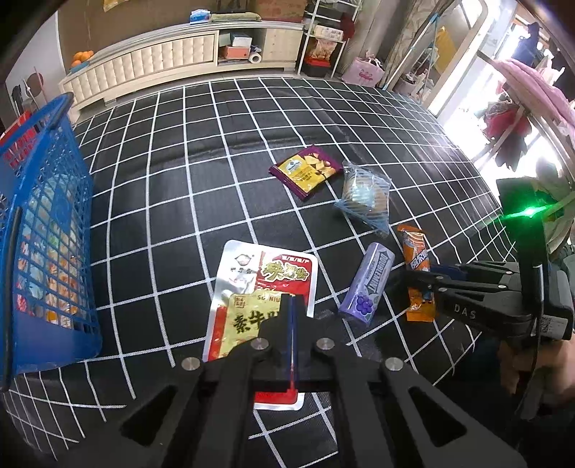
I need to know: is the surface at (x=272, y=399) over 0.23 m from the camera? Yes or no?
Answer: no
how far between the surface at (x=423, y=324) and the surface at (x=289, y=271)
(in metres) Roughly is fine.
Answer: 0.16 m
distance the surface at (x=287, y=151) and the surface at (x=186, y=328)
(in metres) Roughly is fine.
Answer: 0.23 m
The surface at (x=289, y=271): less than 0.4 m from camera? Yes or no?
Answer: yes
